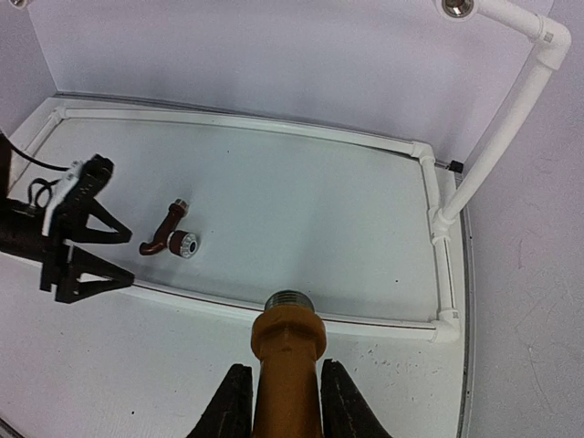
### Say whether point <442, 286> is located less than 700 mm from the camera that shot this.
yes

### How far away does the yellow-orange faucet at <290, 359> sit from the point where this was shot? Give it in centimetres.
Its depth is about 9.0 cm.

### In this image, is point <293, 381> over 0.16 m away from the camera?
no

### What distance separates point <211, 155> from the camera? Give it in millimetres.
Roughly 587 mm.

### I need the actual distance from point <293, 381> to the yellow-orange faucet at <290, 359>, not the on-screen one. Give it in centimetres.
Close to 0.9 cm.

